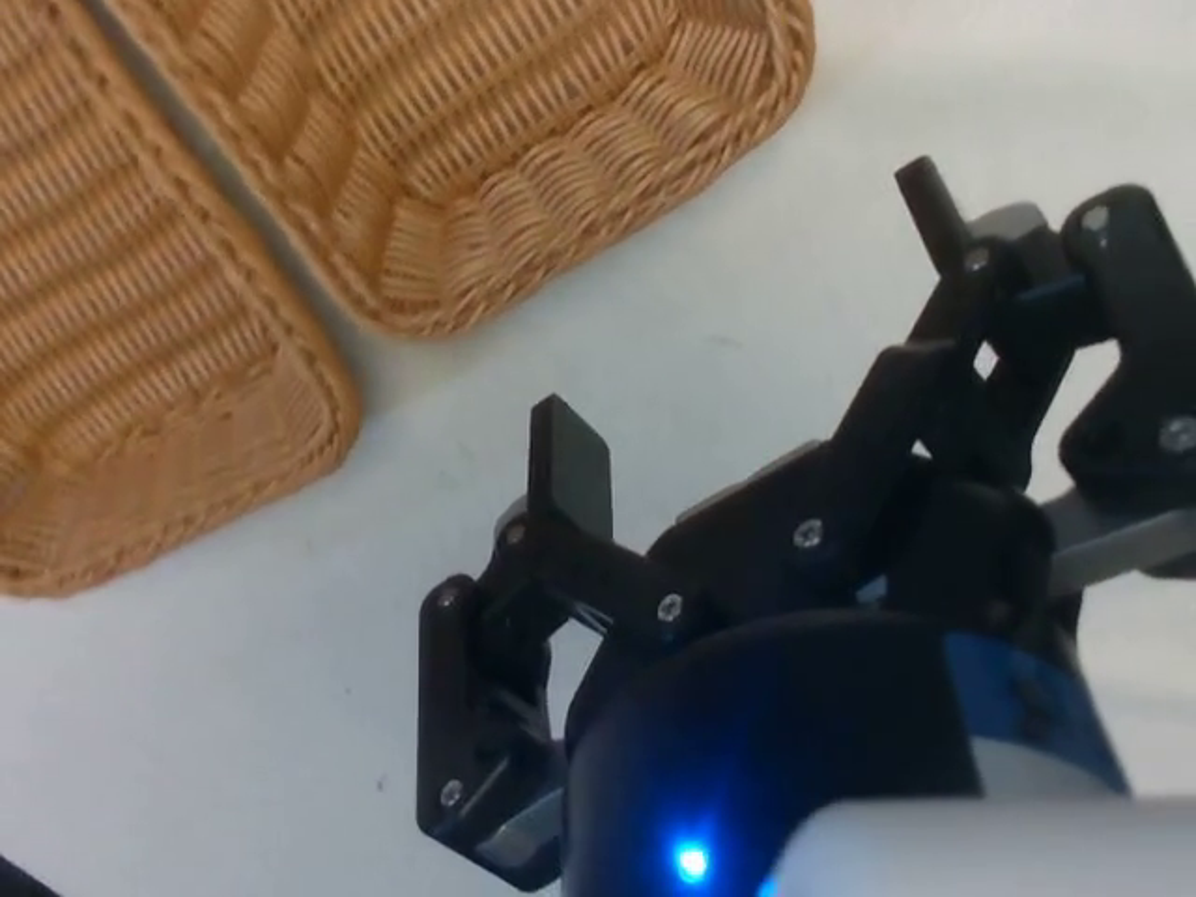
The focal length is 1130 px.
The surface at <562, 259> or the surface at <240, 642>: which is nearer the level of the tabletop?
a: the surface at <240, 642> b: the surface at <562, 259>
a
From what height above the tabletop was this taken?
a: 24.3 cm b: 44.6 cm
b
